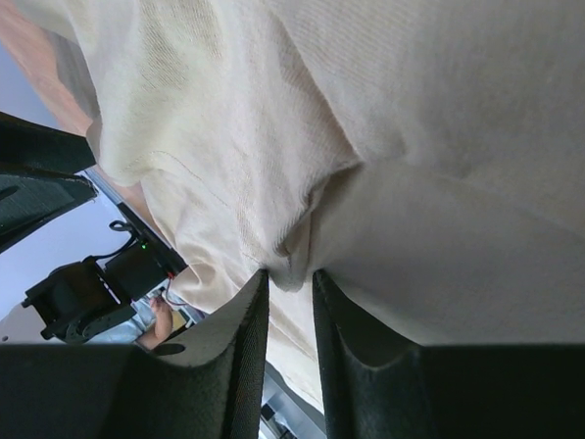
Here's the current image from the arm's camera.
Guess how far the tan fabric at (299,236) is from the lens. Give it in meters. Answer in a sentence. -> Along the camera's viewing axis, the tan fabric at (299,236) is 0.128 m out.
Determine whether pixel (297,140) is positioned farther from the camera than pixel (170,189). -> No
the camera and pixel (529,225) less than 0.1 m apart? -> Yes
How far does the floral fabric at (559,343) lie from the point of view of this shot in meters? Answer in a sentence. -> This photo doesn't show any floral fabric.
